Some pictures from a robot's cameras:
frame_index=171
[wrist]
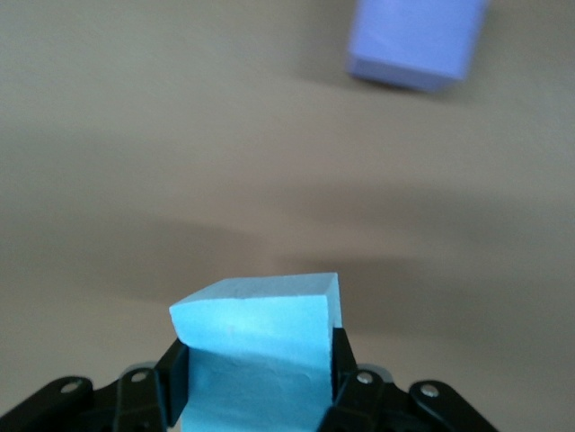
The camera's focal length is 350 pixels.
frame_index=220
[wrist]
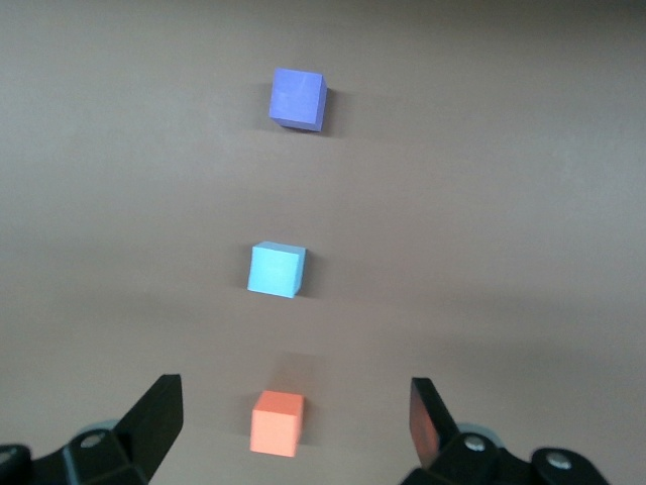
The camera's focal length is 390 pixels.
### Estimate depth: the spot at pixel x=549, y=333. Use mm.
Around 544 mm.

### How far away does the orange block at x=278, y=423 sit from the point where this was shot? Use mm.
About 542 mm.

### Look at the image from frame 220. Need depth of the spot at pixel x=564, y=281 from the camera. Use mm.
That's 533 mm.

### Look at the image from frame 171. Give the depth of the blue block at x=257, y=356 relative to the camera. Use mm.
I'd say 130 mm.

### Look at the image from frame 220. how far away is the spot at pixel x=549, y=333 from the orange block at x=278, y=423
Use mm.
About 401 mm.

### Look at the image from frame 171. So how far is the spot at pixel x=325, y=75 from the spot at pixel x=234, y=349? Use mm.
Looks like 194 mm.

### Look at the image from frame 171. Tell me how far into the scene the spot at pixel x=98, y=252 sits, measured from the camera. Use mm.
It's about 295 mm away.

